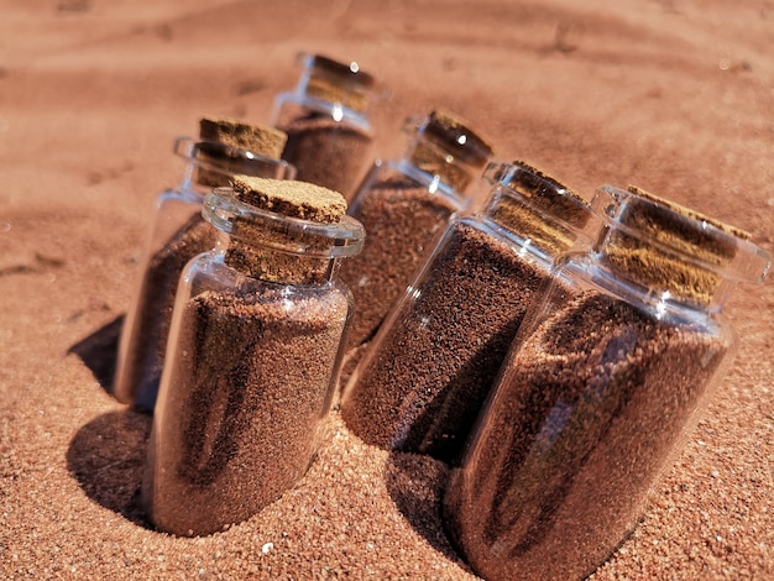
- physical length of the jar rim near <230, 155>: 2 cm
- the jar rim near <230, 155> to the small glass bottle near <250, 355> dist: 5 cm
- the small glass bottle near <250, 355> measured length: 5 cm
